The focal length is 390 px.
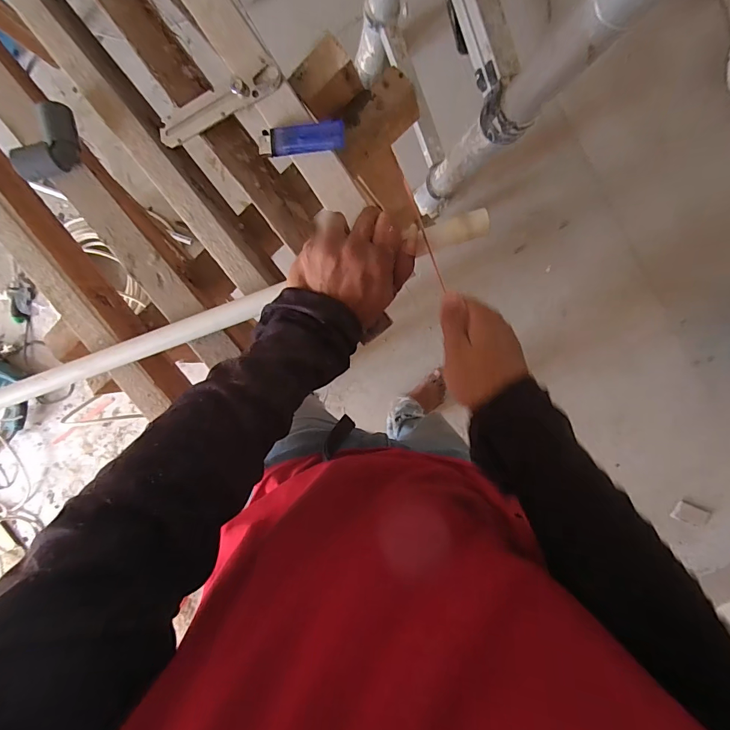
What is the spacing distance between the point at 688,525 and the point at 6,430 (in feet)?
7.719

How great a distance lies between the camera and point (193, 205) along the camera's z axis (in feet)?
1.283

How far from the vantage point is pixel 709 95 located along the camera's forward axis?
111.0cm

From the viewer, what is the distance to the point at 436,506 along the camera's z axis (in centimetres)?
29.9

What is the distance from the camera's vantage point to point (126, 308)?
467mm

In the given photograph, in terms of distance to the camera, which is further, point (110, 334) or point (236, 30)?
point (110, 334)

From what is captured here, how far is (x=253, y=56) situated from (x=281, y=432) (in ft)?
1.132

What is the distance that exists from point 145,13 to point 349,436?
51.1 cm

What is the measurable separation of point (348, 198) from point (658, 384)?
1.270m

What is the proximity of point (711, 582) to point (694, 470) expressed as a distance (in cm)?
34.7

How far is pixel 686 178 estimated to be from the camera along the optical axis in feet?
3.532

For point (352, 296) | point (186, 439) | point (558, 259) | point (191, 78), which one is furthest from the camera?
point (558, 259)

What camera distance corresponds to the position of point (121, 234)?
402mm

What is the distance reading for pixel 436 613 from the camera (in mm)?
195

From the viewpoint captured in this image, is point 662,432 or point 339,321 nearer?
point 339,321

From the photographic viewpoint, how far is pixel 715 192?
3.479ft

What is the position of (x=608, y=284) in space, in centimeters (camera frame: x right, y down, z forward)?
(72.5, -24.1, 116.6)

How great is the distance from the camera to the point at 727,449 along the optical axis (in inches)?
47.85

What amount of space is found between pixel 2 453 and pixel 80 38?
1697mm

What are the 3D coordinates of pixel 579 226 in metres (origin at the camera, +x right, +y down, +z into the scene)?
(0.629, -0.404, 1.144)

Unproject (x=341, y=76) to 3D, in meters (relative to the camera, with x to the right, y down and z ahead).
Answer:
(-0.023, -0.284, 0.385)

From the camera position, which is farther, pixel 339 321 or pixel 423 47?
pixel 423 47

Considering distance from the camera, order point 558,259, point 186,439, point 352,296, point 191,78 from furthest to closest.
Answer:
point 558,259 > point 191,78 > point 352,296 > point 186,439
